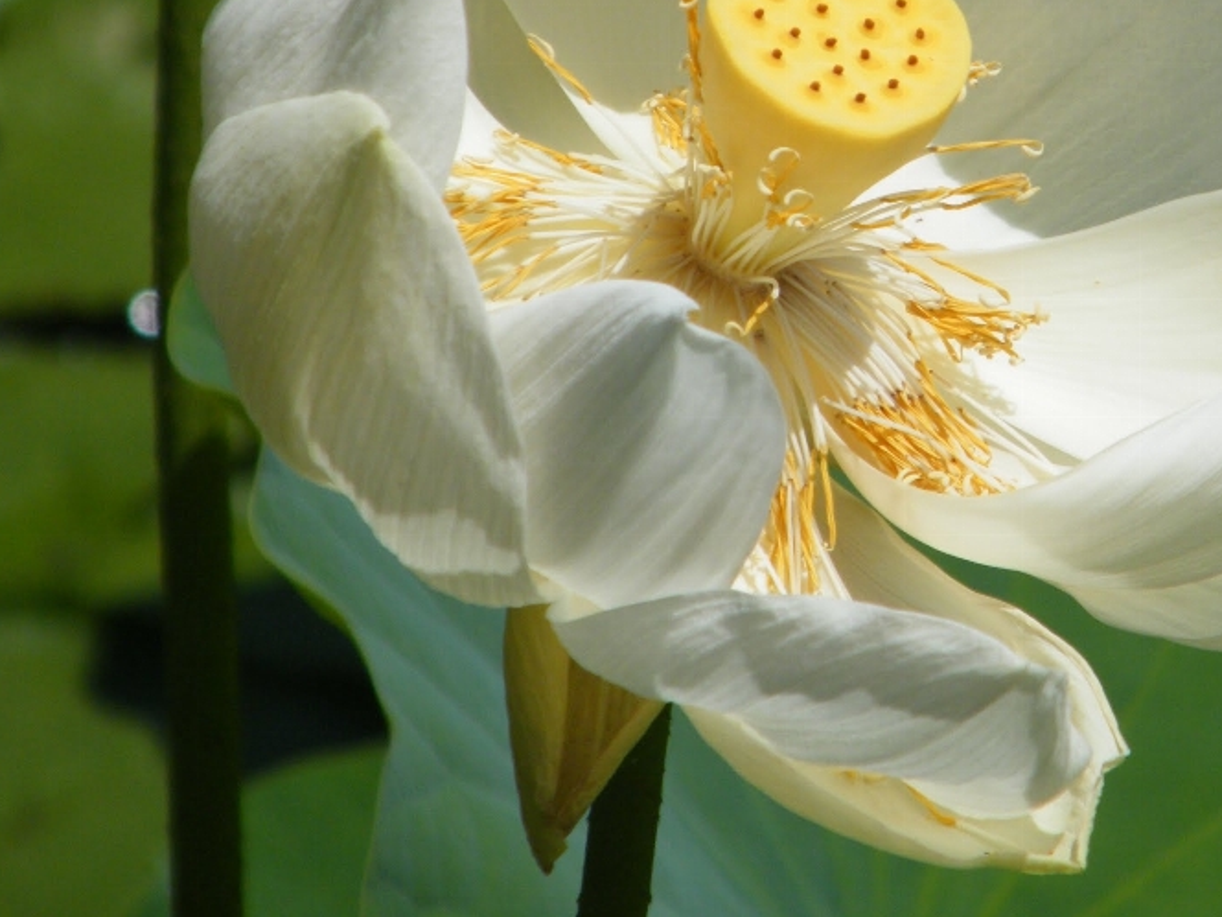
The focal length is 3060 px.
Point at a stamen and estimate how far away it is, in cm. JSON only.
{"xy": [989, 144], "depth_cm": 40.2}
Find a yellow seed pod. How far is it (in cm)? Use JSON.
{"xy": [827, 65], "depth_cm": 37.1}
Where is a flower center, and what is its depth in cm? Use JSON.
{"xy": [794, 225], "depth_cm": 38.0}
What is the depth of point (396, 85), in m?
0.317
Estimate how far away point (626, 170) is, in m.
0.394
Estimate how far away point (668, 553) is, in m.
0.315
